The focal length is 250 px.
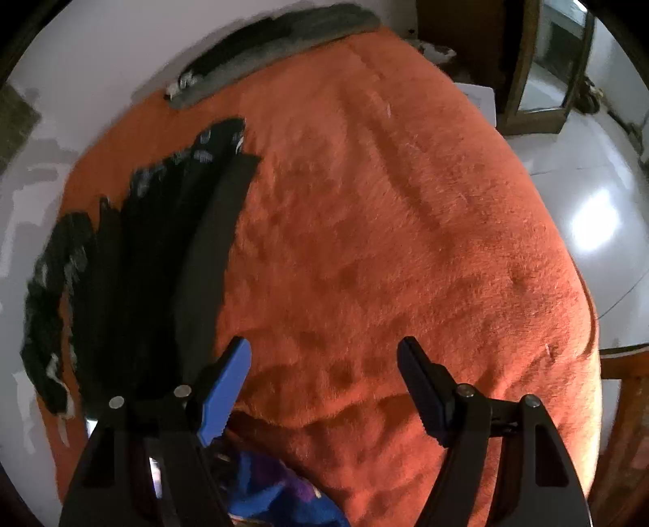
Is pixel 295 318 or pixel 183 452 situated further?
pixel 295 318

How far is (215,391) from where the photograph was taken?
0.077m

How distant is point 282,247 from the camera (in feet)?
0.878

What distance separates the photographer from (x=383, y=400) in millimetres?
198

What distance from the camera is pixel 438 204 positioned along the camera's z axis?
23.5 cm

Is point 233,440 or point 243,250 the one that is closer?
point 233,440

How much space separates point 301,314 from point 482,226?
0.206 metres

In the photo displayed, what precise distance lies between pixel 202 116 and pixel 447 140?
1.530 feet

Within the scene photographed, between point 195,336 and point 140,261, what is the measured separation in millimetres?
172

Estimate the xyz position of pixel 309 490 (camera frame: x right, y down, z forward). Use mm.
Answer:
(-15, 199, 167)

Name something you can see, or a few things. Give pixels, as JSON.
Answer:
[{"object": "shiny white floor", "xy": [587, 219]}, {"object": "grey-black cloth", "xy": [276, 44]}]

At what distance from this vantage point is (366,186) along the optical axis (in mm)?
263

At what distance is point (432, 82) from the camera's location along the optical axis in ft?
0.946

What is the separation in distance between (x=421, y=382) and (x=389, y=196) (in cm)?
21.6

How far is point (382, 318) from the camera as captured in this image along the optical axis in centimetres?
22.0

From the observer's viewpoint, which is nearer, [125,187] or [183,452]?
[183,452]

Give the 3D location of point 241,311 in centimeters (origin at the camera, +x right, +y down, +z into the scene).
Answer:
(-9.0, 4.0, 25.7)

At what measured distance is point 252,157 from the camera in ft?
1.040
